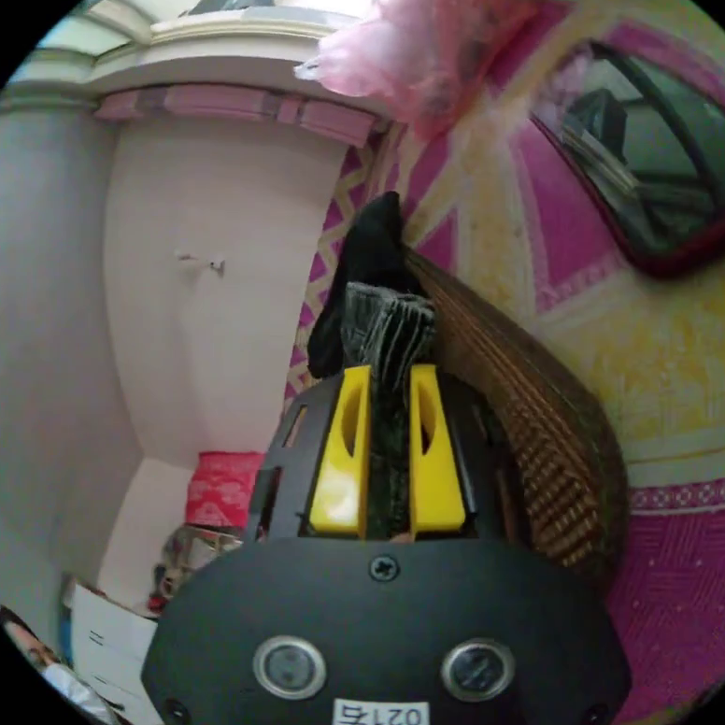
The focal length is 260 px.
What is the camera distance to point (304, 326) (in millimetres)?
2233

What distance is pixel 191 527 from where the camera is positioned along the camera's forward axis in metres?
2.512

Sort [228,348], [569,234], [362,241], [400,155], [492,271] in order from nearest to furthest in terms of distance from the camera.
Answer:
[569,234]
[492,271]
[362,241]
[400,155]
[228,348]

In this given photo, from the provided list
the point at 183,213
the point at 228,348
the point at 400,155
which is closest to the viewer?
the point at 400,155

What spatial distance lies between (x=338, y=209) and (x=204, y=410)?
2493 mm

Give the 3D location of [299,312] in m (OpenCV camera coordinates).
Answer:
(-0.537, -0.419, 2.192)

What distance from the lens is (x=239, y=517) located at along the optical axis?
8.397 ft

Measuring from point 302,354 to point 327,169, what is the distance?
1528mm

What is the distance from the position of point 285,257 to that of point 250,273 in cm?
31.3

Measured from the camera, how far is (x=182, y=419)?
2755 mm

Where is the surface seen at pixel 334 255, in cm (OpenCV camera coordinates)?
(-22.9, -81.0, 192.6)

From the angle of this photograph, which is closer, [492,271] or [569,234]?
[569,234]

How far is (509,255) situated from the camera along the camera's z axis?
0.629 feet

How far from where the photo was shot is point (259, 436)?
3.006m

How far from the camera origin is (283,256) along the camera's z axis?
192.1 centimetres

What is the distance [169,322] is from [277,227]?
1.339 m

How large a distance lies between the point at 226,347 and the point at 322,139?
6.216 feet

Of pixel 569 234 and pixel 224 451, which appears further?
pixel 224 451

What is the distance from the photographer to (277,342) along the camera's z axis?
2.329m

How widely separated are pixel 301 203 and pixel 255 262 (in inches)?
22.69

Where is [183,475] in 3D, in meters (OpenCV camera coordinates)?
(-2.631, 1.591, 3.175)

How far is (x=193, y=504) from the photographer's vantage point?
2604mm

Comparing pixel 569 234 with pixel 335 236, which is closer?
pixel 569 234
